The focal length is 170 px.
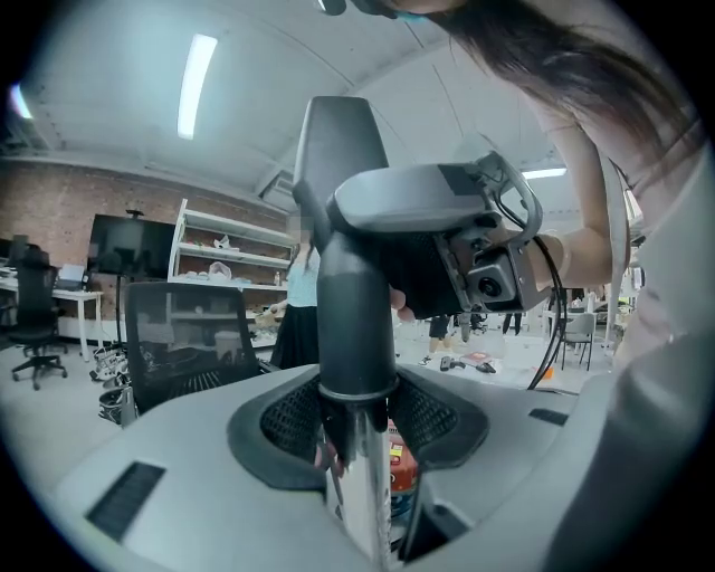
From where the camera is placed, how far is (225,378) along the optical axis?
0.528 m

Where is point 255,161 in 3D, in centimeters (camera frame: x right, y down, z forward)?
(-164.9, -198.3, 216.9)

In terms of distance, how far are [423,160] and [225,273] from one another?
337.4cm

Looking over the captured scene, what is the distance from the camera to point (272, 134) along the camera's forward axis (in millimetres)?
1699

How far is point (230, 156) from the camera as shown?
1952 millimetres

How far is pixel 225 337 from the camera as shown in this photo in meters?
0.590

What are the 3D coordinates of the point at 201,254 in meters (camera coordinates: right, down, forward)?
(-2.347, -0.440, 2.027)

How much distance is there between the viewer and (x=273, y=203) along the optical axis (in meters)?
3.012

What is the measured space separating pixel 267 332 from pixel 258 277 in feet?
3.382

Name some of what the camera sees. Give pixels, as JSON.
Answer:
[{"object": "silver vacuum wand", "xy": [363, 492]}]

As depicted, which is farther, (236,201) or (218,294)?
(236,201)

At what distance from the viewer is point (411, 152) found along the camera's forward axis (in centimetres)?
202.3

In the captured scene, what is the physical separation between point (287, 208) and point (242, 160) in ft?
4.196

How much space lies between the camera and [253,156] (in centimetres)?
206.1

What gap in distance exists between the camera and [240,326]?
2.180 feet

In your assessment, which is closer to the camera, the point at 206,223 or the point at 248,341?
the point at 248,341

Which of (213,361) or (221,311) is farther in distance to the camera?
(221,311)

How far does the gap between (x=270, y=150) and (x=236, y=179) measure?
3.770 ft
